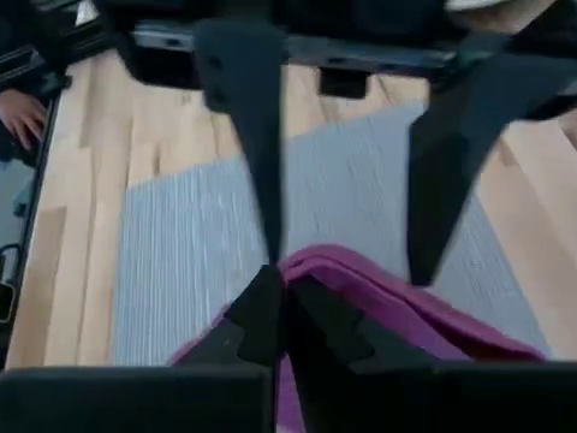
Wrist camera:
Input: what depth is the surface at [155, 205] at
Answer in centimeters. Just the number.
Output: 44
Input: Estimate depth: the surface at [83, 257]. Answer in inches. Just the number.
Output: 17
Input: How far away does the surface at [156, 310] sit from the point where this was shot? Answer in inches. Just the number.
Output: 15
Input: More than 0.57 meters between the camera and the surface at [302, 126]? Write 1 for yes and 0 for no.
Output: 0
